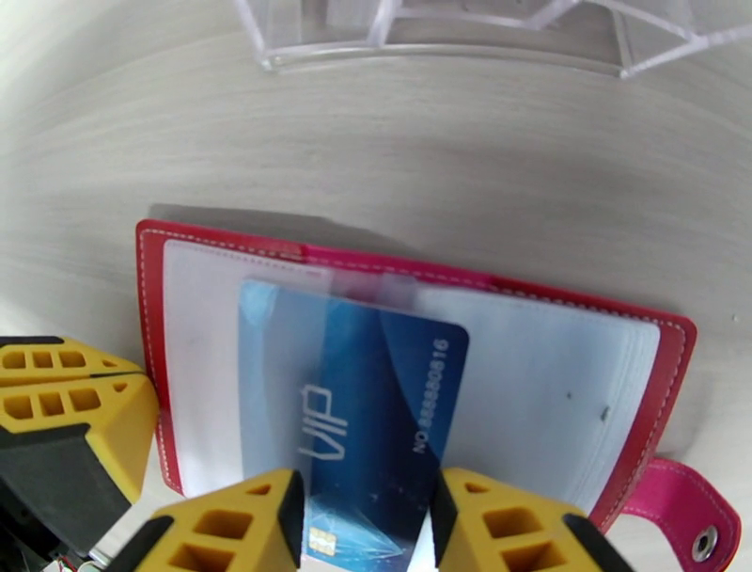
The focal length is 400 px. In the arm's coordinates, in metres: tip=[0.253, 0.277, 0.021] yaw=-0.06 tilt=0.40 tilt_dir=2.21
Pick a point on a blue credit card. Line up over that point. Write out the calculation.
Blue credit card: pixel (376, 395)
Going straight down, the gripper lands at: (382, 486)
Error right in the picture ~ -0.002 m
Error up in the picture ~ 0.026 m
Picture right, in the arm's axes = (cos(yaw), sin(yaw)) = (cos(-0.06), sin(-0.06)) = (0.998, -0.060)
Picture up, in the arm's axes = (-sin(yaw), cos(yaw)) = (0.060, 0.998)
Move = error right * picture right + error up * picture up = -0.002 * (0.998, -0.060) + 0.026 * (0.060, 0.998) = (0.000, 0.026) m
Goal = tip + move = (0.253, 0.277) + (0.000, 0.026) = (0.253, 0.303) m
Distance to move = sqrt(0.000**2 + 0.026**2) = 0.026 m
Already lined up (within 0.02 m)? 0.026 >= 0.02, so no
